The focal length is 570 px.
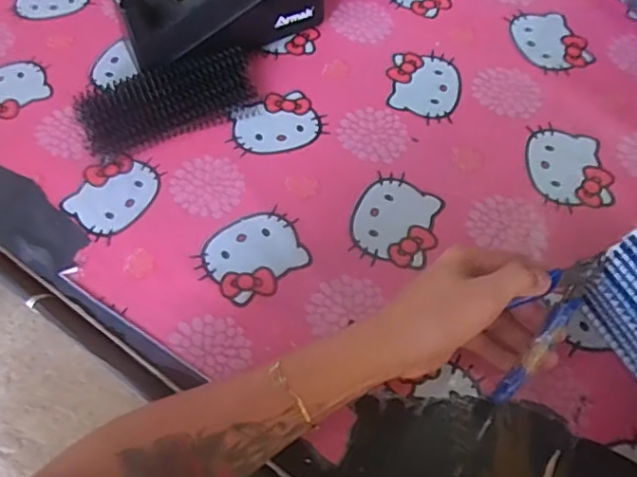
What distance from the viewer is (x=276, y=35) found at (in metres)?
0.577

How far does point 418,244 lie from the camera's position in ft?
1.584

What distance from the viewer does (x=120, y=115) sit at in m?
0.529

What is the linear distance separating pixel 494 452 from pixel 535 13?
0.456 metres

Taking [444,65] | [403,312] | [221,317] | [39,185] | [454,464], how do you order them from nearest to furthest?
1. [403,312]
2. [454,464]
3. [221,317]
4. [39,185]
5. [444,65]

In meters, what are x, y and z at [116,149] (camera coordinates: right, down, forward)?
(-0.190, -0.084, 0.527)

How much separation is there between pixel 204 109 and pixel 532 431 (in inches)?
15.43

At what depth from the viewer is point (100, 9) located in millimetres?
621

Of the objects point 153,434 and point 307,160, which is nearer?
point 153,434

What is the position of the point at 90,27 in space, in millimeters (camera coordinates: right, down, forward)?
(-249, -231, 603)

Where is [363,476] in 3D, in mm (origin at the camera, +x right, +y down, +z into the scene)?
(31, 164, 406)

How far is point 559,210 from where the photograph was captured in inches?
19.66

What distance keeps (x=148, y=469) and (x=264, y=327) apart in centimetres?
13.8

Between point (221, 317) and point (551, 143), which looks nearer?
point (221, 317)

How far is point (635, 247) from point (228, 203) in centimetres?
31.8

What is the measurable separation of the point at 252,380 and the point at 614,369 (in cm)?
27.3

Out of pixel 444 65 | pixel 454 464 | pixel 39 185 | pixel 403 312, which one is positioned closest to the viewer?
pixel 403 312

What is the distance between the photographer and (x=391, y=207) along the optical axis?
50.0 cm

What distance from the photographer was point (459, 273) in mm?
366

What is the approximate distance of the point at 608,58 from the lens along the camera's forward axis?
57.9 cm

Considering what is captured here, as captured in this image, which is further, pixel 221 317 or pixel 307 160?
pixel 307 160

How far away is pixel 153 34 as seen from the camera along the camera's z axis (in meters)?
0.515

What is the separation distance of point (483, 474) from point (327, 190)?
0.834 feet
